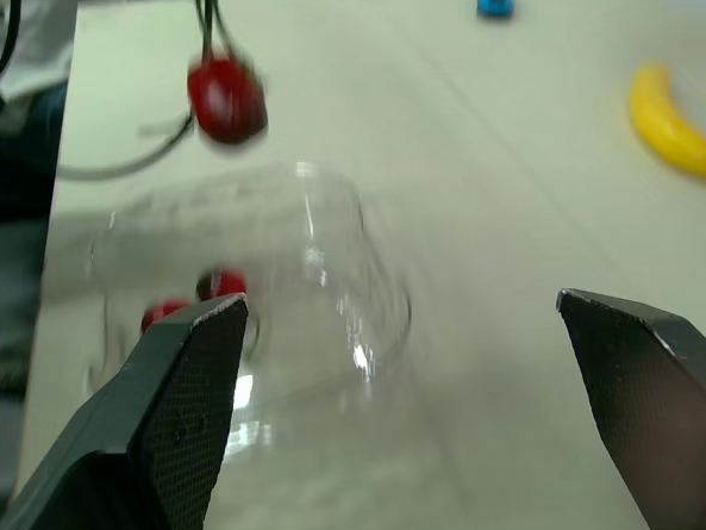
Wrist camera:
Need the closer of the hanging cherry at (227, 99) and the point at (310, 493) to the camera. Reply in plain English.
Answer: The hanging cherry at (227, 99).
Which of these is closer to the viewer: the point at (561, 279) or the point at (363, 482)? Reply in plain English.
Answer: Going with the point at (363, 482).
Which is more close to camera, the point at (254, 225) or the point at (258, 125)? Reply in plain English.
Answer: The closer one is the point at (258, 125).
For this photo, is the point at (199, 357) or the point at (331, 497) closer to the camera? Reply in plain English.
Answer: Looks like the point at (199, 357).
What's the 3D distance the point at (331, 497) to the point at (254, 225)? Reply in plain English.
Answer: Estimated: 19.8 cm.
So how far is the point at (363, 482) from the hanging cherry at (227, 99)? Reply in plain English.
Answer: 18.9 cm or so.
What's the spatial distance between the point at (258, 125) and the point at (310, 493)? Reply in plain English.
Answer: Roughly 17.7 cm in a straight line.
